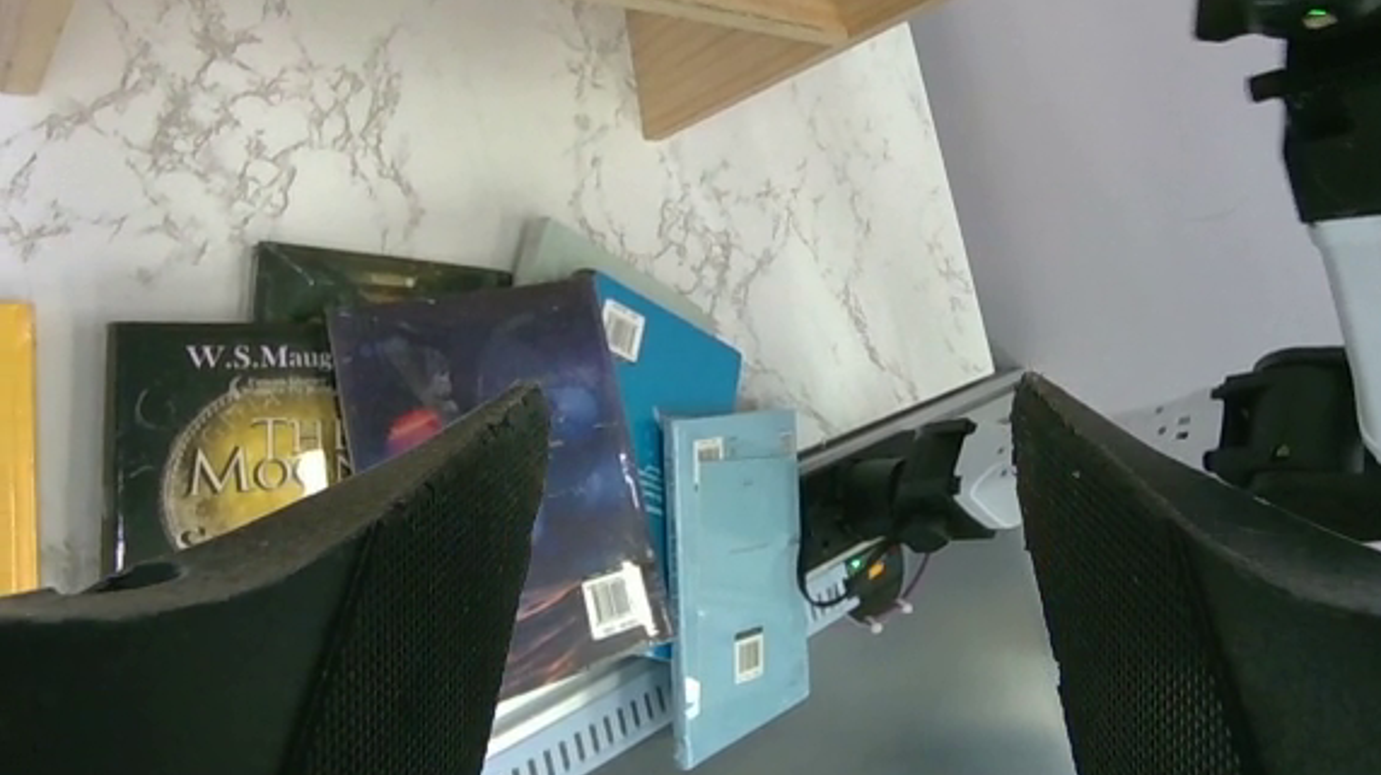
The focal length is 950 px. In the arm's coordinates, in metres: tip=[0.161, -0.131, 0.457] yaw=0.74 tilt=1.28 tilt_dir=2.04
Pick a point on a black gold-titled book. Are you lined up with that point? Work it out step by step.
Black gold-titled book: pixel (220, 411)
Going straight down, the gripper lands at: (179, 499)
Offset right in the picture ≈ 0.011 m
Offset up in the picture ≈ 0.043 m
Picture right, in the arm's axes = (cos(yaw), sin(yaw)) = (cos(0.74), sin(0.74)) = (0.738, 0.674)
Picture up, in the arm's axes = (-sin(yaw), cos(yaw)) = (-0.674, 0.738)
Move = offset right * picture right + offset up * picture up = 0.011 * (0.738, 0.674) + 0.043 * (-0.674, 0.738) = (-0.021, 0.039) m
New position = tip + move = (0.161, -0.131) + (-0.021, 0.039) = (0.140, -0.092) m
Length of the move = sqrt((-0.021)^2 + 0.039^2) = 0.044 m
Lined up (within 0.02 m)? 0.044 >= 0.02, so no
